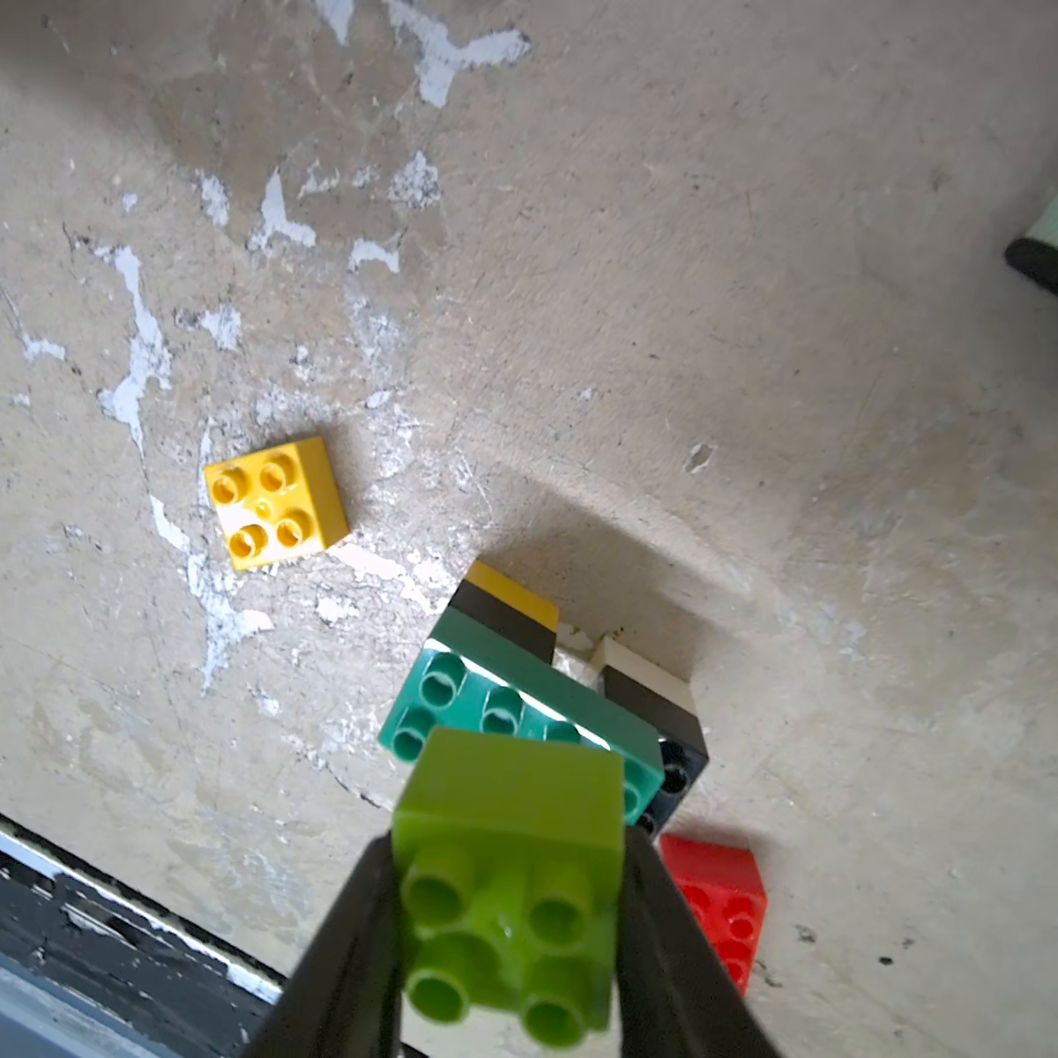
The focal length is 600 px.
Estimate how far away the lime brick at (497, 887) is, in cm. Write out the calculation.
Physical size ≈ 2.9 cm
Edge pixels: (398, 879), (618, 897)
Apparent size = sqrt((618 - 398)^2 + (897 - 879)^2) = 221 px
Depth = focal length * physical size / apparent size = 600 * 2.9 / 221 = 7.9 cm
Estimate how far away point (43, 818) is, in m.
0.249
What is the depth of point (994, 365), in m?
0.161
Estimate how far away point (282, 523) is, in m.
0.177
